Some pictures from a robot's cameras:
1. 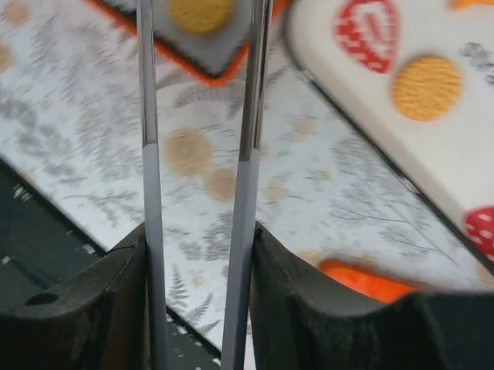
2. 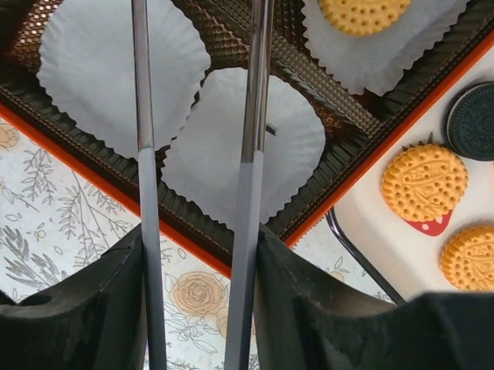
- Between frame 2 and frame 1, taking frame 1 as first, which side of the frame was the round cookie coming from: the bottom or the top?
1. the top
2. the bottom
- 1. the top
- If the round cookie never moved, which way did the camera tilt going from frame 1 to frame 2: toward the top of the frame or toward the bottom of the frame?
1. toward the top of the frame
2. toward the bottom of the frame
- 1. toward the top of the frame
